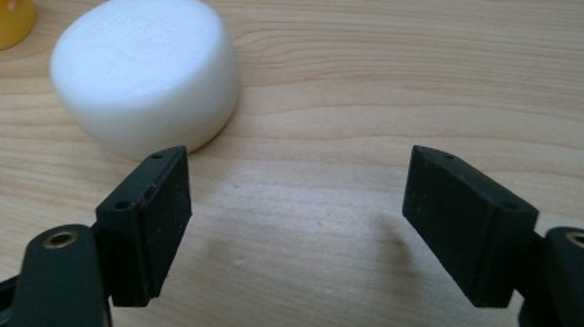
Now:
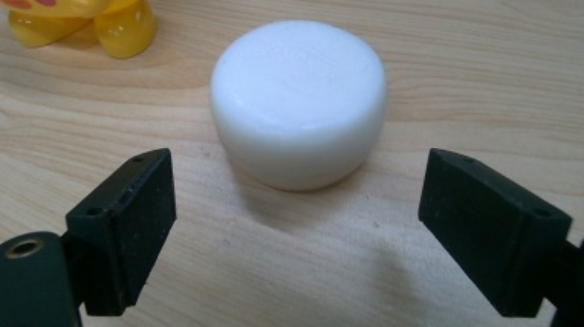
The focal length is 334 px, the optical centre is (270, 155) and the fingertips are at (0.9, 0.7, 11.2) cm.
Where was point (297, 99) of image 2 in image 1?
[131, 66]
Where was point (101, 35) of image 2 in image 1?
out of view
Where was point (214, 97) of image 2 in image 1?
[54, 73]
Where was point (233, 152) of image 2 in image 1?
[84, 127]
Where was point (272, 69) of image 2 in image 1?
[111, 40]
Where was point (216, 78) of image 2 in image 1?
[57, 55]
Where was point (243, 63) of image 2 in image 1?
[84, 37]
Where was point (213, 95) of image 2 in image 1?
[53, 72]
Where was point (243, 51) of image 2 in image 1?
[86, 25]
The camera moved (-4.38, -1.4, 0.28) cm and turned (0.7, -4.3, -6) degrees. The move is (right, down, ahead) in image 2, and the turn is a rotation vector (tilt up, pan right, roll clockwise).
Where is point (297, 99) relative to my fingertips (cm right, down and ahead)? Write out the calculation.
In image 1: (131, 66)
Lens distortion: small
With the camera's turn undone = (131, 66) rotated by (-0.7, 4.3, 6) degrees = (169, 60)
Disparity in x = 169 − 297 = -128 px
Pixels from centre = 169 − 270 = -101 px
Depth = (focal length × move right − pixels from centre × move ahead) ÷ disparity = (334 × (-4.38) − (-101) × 0.28) ÷ (-128) = (-1462.92 − (-28.28)) ÷ (-128) = -1434.64 ÷ (-128) = 11.2 cm
Right of the camera = (x − centre x) × depth ÷ focal length = (297 − 270) × 11.2 ÷ 334 = 0.9 cm
Down from the camera = (y − centre y) × depth ÷ focal length = (99 − 155) × 11.2 ÷ 334 = -1.9 cm
Offset = (right, down, depth) − fingertips = (0.9, -1.9, 11.2) − (0.9, 0.7, 11.2) = (0.0, -2.6, 0.0) cm
Is that point where the fingertips would close? no
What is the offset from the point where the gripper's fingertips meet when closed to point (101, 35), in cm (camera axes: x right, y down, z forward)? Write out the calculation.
In image 1: out of view, so can't triangulate
Depth by eye ≈ 17.9 cm
Right of the camera = (x − centre x) × depth ÷ focal length = (101 − 270) × 17.9 ÷ 334 = -9.1 cm
Down from the camera = (y − centre y) × depth ÷ focal length = (35 − 155) × 17.9 ÷ 334 = -6.4 cm
Offset = (right, down, depth) − fingertips = (-9.1, -6.4, 17.9) − (0.9, 0.7, 11.2) = (-10.0, -7.1, 6.7) cm
Is that point where the fingertips would close? no
